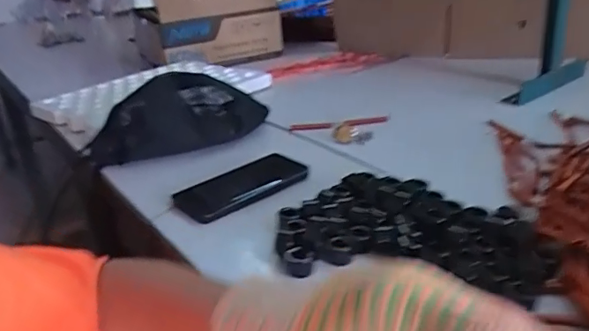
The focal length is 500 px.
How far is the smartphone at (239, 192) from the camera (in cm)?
61.6
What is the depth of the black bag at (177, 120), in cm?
77.3
